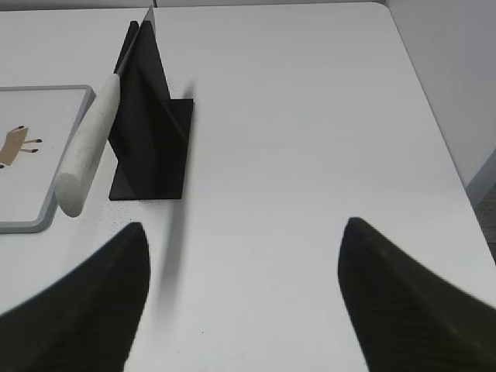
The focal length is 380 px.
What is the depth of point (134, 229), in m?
0.110
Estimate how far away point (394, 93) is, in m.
0.503
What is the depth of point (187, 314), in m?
0.341
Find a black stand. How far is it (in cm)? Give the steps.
Pixel: (151, 131)
Endpoints: (141, 199), (158, 52)
Size in the image = sqrt((158 - 141)^2 + (199 - 52)^2) = 148 px
True size: about 17.1 cm
Distance from the camera = focal length * true size / size in the image = 380 * 17.1 / 148 = 43.9 cm
